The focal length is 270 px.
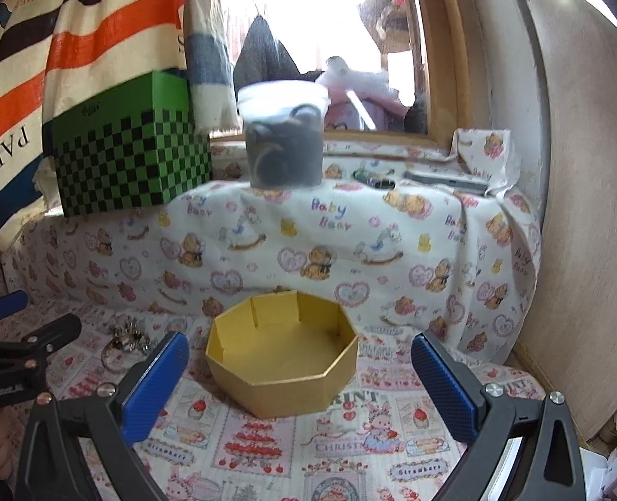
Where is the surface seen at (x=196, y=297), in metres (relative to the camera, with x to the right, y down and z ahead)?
(-0.128, 0.054, 0.279)

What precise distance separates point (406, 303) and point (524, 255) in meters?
0.165

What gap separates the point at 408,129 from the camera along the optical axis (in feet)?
1.314

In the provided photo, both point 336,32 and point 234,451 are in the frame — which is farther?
point 336,32

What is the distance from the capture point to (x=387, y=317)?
0.278 m

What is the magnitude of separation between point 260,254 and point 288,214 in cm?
5.1

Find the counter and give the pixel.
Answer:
[345,461]

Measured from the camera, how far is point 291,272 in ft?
0.861

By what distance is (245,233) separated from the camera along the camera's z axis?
250 millimetres

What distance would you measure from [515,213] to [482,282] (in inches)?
3.46

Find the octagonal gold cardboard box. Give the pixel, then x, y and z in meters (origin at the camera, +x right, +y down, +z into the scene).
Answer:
[281,369], at (-0.023, 0.104, 0.214)

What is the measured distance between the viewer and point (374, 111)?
1.274 ft

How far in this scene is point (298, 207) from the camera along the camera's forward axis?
0.232m

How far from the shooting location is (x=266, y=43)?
0.540 meters

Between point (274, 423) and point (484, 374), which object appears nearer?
point (274, 423)

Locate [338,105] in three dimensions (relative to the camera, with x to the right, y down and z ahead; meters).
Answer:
(0.050, -0.233, 0.377)

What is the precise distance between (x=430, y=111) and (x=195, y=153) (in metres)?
0.347

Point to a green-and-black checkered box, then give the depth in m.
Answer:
(130, 156), 0.197 m

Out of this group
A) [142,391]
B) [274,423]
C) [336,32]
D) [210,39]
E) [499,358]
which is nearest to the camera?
[142,391]

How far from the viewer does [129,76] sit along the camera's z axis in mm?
250
